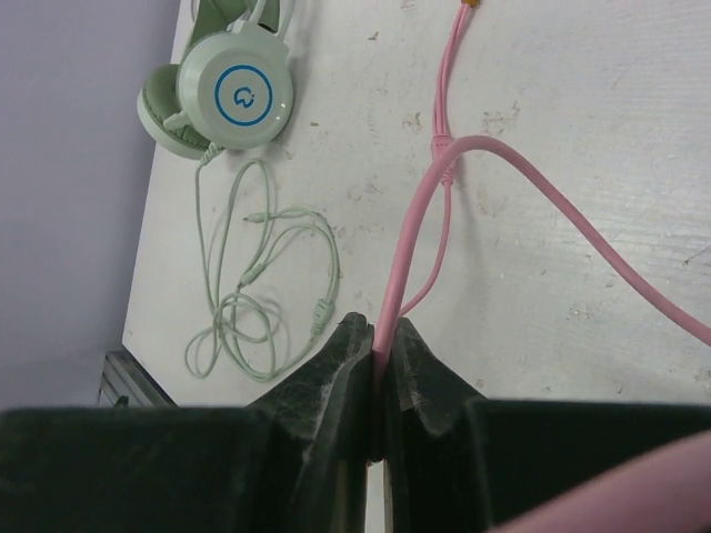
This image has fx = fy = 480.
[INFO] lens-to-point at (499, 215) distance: 288 millimetres
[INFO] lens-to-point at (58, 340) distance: 746 millimetres
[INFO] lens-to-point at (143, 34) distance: 718 millimetres
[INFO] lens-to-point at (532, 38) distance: 281 millimetres
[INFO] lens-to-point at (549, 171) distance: 266 millimetres
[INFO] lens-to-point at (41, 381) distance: 746 millimetres
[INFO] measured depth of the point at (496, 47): 300 millimetres
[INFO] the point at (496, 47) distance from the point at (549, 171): 94 millimetres
